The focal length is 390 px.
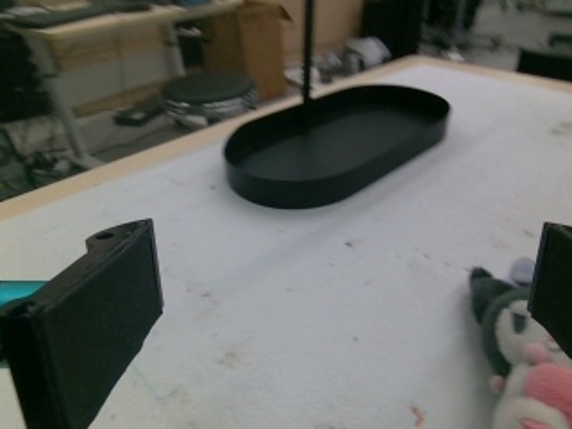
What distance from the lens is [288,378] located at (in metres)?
0.21

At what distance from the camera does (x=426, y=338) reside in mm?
230

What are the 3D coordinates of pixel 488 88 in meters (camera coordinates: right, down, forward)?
(0.337, -0.209, 0.625)

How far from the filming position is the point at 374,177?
37.5 cm

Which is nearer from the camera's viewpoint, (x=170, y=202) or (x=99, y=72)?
(x=170, y=202)

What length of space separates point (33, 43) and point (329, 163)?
1593mm

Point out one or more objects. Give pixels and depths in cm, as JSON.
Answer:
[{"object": "toy", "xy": [526, 367], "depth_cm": 16.2}]

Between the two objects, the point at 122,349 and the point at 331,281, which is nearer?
the point at 122,349

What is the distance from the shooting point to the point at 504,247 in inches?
11.57

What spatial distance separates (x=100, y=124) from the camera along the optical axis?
2052 millimetres

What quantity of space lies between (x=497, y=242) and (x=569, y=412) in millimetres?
179

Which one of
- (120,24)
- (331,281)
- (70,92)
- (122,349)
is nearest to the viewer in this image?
(122,349)

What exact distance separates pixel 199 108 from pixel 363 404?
3.588 ft

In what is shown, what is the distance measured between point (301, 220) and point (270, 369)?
0.475ft

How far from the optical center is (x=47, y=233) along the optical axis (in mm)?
342

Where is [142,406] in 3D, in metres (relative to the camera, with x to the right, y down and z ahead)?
(-0.075, 0.101, 0.206)

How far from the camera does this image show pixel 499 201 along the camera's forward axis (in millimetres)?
350

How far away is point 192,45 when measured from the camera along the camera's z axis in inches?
86.28
